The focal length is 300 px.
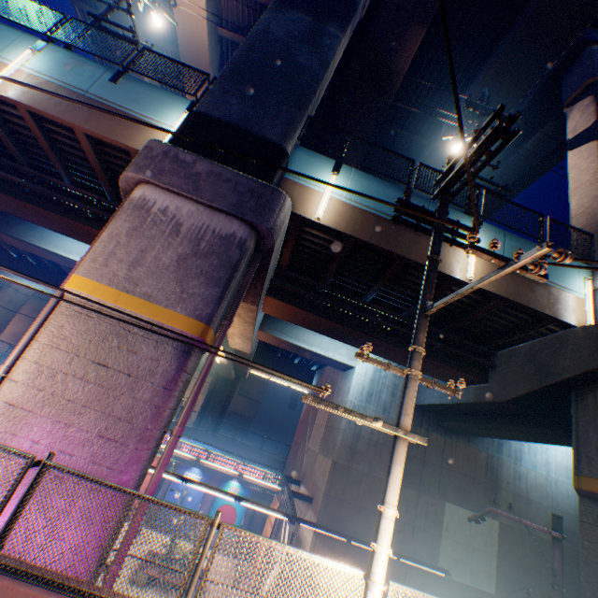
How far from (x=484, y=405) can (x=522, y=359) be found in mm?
2550

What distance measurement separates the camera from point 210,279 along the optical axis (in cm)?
700

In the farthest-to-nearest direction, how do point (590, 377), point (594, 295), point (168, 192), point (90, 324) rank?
point (594, 295) > point (590, 377) > point (168, 192) > point (90, 324)

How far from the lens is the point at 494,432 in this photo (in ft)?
42.7

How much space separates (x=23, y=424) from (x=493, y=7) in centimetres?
2493

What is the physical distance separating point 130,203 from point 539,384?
1329 centimetres

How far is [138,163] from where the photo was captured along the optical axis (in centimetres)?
769

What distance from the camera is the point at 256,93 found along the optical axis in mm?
9430

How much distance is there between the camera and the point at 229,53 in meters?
20.5

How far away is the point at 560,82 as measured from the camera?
16.0m

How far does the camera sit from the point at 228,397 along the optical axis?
115 ft

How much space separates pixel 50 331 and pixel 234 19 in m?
22.0

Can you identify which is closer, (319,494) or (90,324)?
(90,324)

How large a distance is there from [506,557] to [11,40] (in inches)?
1137

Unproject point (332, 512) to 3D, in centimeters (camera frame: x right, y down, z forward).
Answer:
(157, 1011, 1416)

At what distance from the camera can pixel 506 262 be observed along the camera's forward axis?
139 inches

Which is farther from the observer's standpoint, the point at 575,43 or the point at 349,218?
the point at 575,43

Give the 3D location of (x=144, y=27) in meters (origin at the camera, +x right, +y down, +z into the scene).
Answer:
(-10.66, -18.71, 20.61)

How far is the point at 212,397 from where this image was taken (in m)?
34.3

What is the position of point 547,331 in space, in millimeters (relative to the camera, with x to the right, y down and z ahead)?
(8848, 1150, 10664)

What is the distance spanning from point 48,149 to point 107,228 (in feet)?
19.4

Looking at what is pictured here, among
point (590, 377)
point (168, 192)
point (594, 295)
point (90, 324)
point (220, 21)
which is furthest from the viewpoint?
point (220, 21)
